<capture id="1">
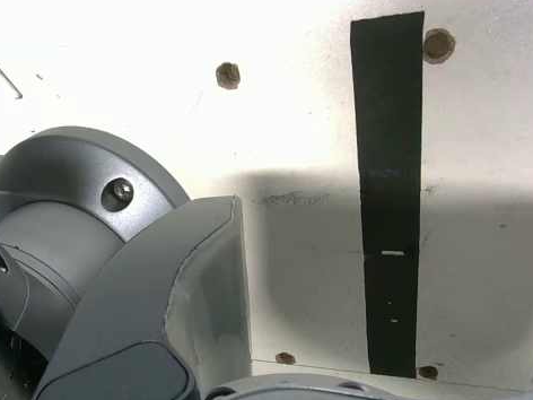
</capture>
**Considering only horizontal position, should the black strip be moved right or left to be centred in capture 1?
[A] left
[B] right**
A

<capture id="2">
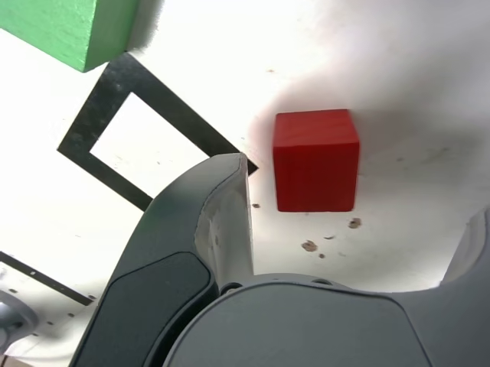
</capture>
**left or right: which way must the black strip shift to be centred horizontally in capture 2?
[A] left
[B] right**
B

